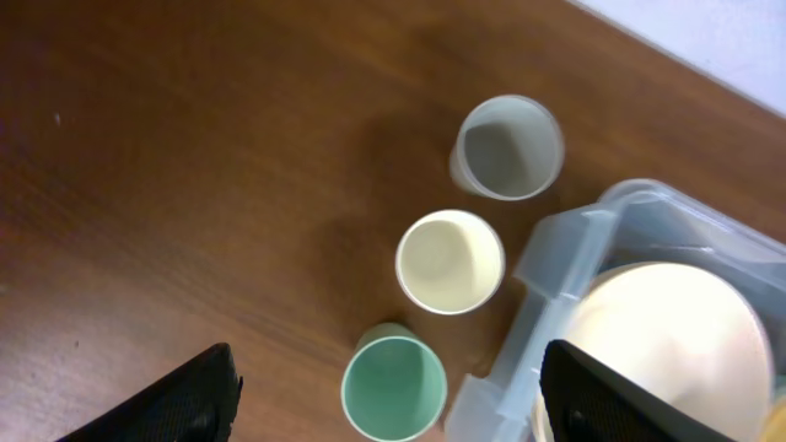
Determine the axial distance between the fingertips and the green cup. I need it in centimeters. 18.0 centimetres
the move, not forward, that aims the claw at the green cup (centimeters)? Right 0.1 centimetres; down 21.1 centimetres
